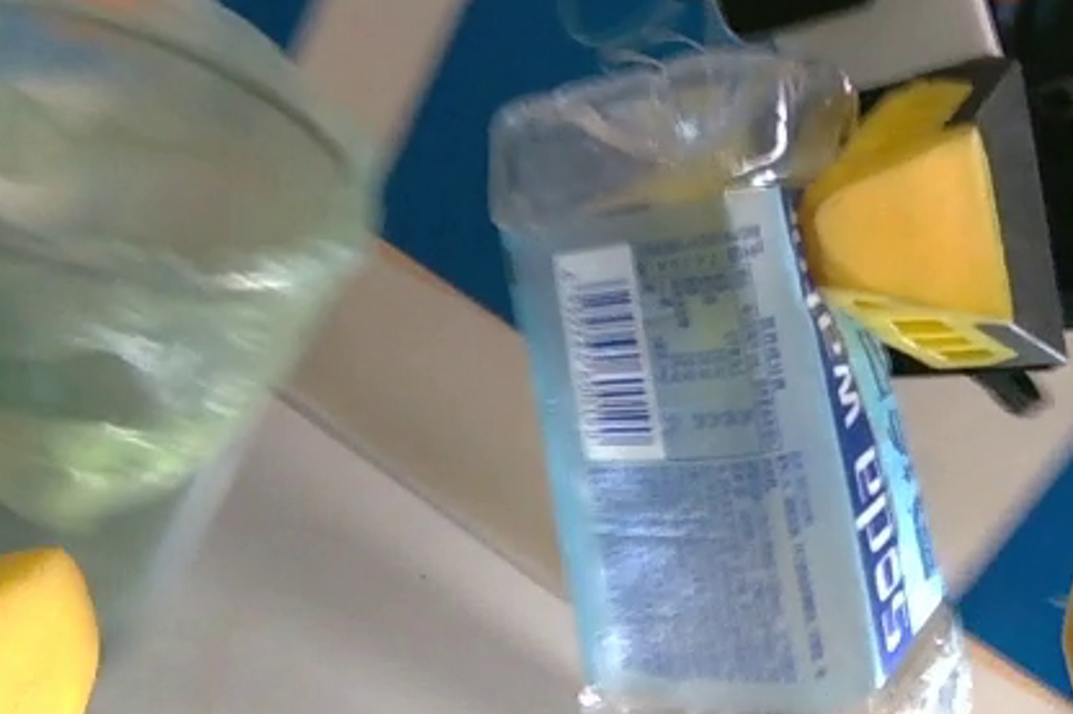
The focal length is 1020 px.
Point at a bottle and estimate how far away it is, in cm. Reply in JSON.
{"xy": [775, 663], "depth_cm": 15.0}
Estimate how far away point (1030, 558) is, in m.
0.706
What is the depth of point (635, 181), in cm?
15.6
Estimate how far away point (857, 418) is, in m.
0.159
